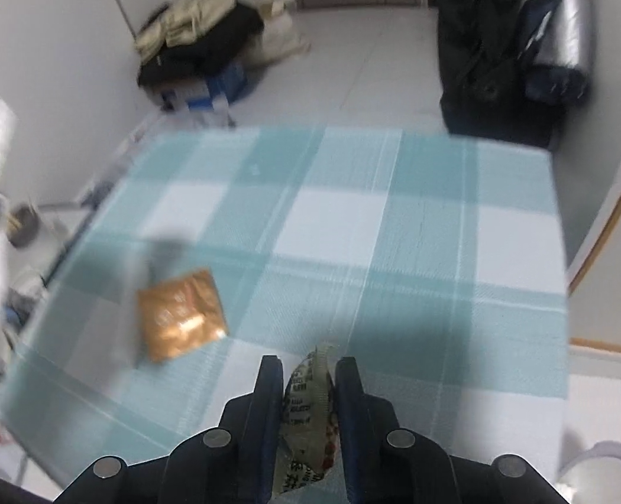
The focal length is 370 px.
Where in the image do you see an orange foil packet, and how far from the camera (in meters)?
(181, 315), 0.239 meters

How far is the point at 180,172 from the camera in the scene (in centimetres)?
35.3

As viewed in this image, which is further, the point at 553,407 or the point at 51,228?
the point at 51,228

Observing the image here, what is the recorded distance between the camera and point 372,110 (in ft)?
3.67

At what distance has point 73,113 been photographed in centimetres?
91.7

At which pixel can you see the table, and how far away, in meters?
[419, 230], 0.249 meters

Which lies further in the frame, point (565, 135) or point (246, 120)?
point (246, 120)

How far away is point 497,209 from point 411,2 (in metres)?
2.20

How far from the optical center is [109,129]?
1.07 m

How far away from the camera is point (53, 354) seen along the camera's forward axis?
24.9 centimetres

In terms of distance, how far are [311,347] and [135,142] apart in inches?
46.81

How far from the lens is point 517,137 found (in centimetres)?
37.9

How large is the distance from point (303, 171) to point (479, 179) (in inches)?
5.85

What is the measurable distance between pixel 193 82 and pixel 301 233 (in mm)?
1168

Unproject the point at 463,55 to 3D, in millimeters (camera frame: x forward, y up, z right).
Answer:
(359, 233, 180)

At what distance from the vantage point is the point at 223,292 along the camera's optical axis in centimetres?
25.3

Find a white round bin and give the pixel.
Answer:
[608,490]

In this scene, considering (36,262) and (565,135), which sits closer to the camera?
(565,135)

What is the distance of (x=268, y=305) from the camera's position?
9.43 inches

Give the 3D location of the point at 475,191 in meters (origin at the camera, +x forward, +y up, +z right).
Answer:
(0.260, 0.048, 0.128)
